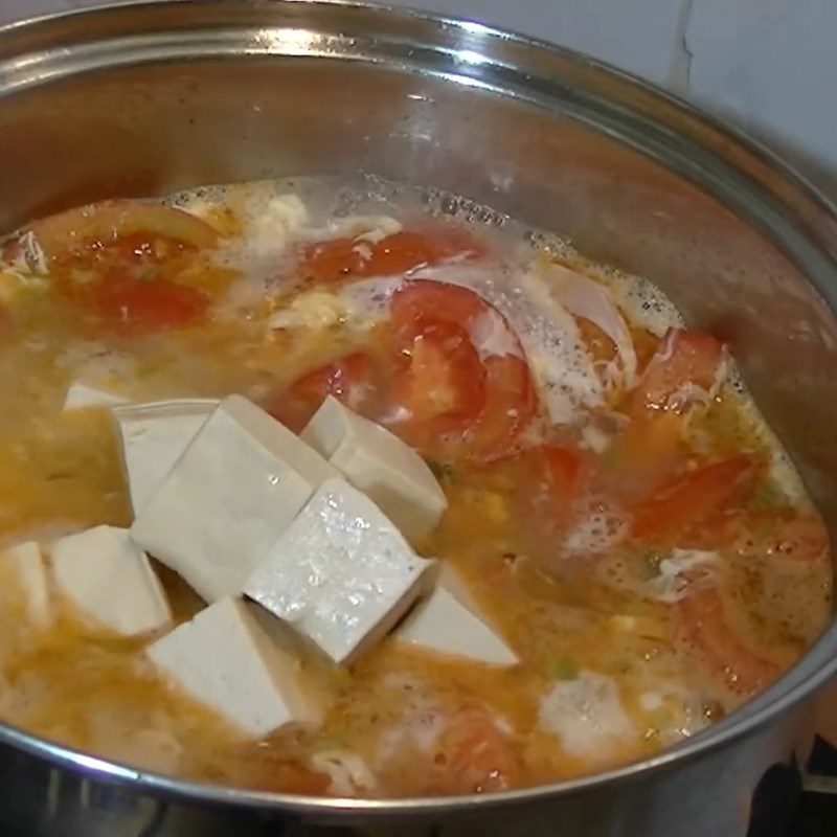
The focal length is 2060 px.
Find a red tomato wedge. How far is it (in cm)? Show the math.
Position in the image: (120, 226)
Edges: (32, 230), (208, 224)
Apparent size = √((208 − 32)² + (230 − 224)²) = 176 px
Real size ≈ 4.6 cm
Depth = focal length × real size / apparent size = 2060 × 4.6 / 176 = 53.8 cm
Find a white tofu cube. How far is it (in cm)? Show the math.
Position in the image: (229, 498)
Edges: (173, 569), (284, 427)
Apparent size = √((284 − 173)² + (569 − 427)²) = 180 px
Real size ≈ 3.9 cm
Depth = focal length × real size / apparent size = 2060 × 3.9 / 180 = 44.6 cm
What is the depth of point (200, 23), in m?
0.52
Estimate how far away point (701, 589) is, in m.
0.47
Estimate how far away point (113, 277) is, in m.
0.53
